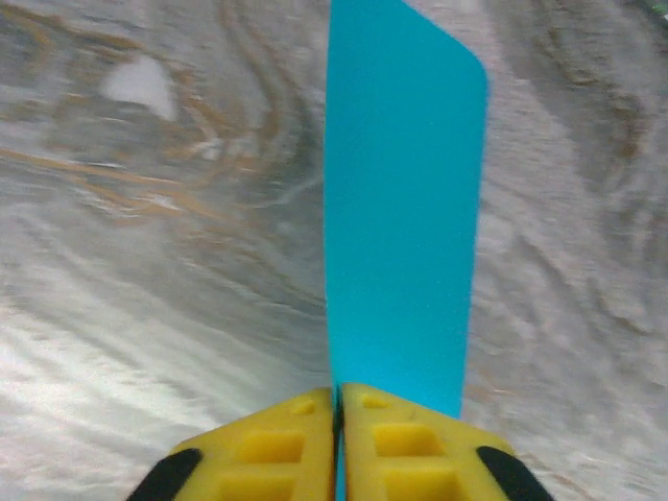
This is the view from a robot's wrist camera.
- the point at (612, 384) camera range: 176 millimeters
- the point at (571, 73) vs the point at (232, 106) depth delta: 38 millimeters
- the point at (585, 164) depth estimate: 175 millimeters
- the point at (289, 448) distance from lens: 72 millimeters
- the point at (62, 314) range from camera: 121 millimeters
